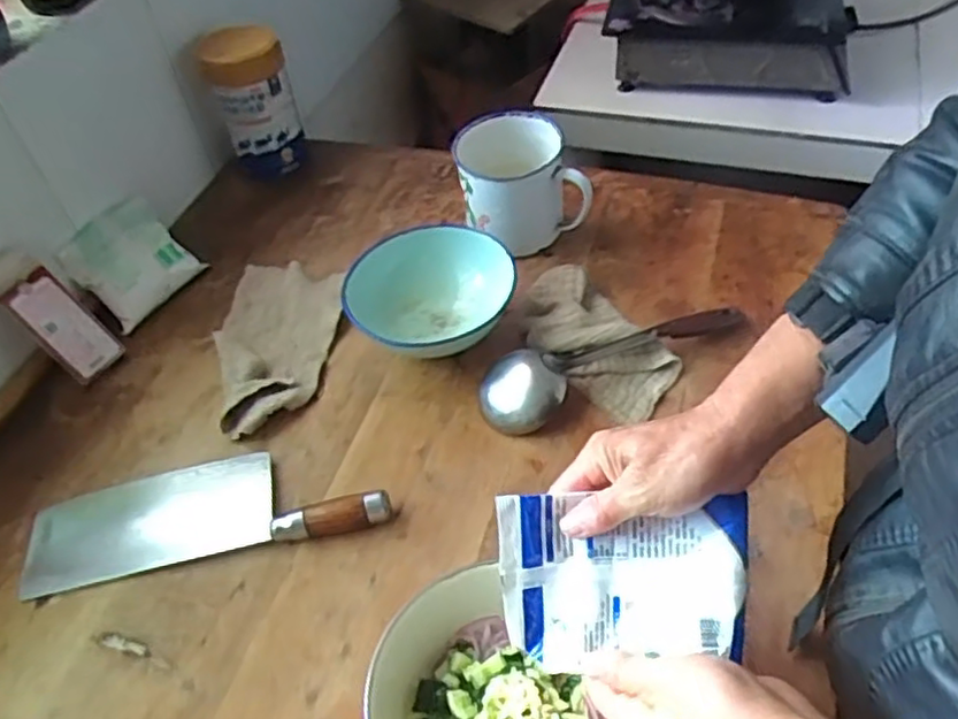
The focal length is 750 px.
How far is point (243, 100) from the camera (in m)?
0.960
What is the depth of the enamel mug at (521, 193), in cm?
88.3
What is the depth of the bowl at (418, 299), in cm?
79.4
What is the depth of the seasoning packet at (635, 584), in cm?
48.2
